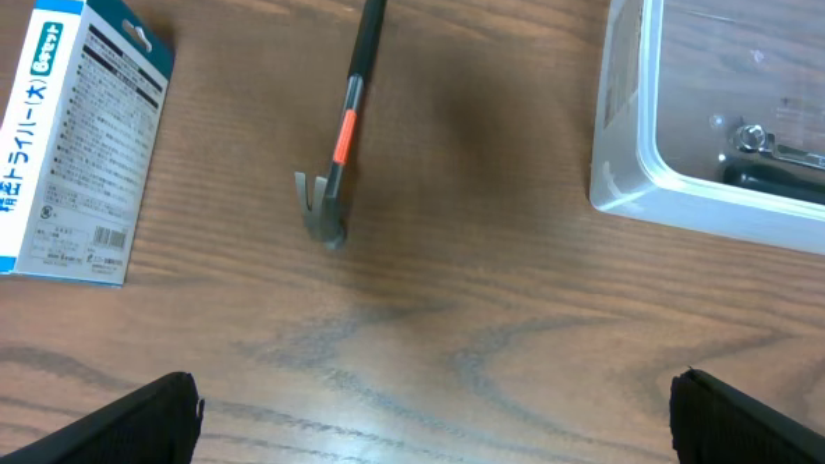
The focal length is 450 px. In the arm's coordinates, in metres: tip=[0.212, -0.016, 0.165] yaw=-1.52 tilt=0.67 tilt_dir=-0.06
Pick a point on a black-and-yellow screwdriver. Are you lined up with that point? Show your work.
Black-and-yellow screwdriver: pixel (769, 179)
Going straight down, the gripper lands at: (420, 350)
Gap right in the image ≈ 0.231 m
Gap up in the image ≈ 0.113 m
Image right, in the arm's axes = (cos(yaw), sin(yaw)) = (cos(-1.52), sin(-1.52)) = (0.051, -0.999)
Image up, in the arm's axes = (-sin(yaw), cos(yaw)) = (0.999, 0.051)
Move = gap right * image right + gap up * image up = 0.231 * (0.051, -0.999) + 0.113 * (0.999, 0.051) = (0.125, -0.225) m
Goal = tip + move = (0.212, -0.016) + (0.125, -0.225) = (0.337, -0.241) m
Distance to move = sqrt(0.125^2 + (-0.225)^2) = 0.257 m
Lined up (within 0.02 m)? 0.257 >= 0.02, so no
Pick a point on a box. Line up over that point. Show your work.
Box: pixel (81, 119)
Going straight down, the gripper lands at: (420, 350)
Gap right in the image ≈ -0.170 m
Gap up in the image ≈ 0.111 m
Image right, in the arm's axes = (cos(yaw), sin(yaw)) = (cos(-1.52), sin(-1.52)) = (0.051, -0.999)
Image up, in the arm's axes = (-sin(yaw), cos(yaw)) = (0.999, 0.051)
Move = gap right * image right + gap up * image up = -0.170 * (0.051, -0.999) + 0.111 * (0.999, 0.051) = (0.102, 0.175) m
Goal = tip + move = (0.212, -0.016) + (0.102, 0.175) = (0.314, 0.159) m
Distance to move = sqrt(0.102^2 + 0.175^2) = 0.203 m
Lined up before moving (within 0.02 m)? 0.203 >= 0.02, so no
